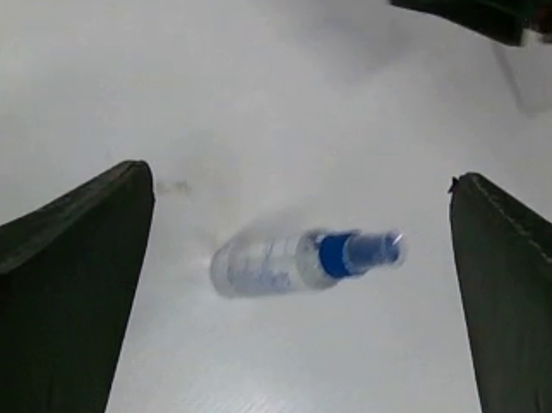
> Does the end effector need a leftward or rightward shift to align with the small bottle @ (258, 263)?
left
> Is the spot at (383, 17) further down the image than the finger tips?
no
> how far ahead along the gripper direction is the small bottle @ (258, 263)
81 millimeters
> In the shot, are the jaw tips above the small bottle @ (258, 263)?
yes
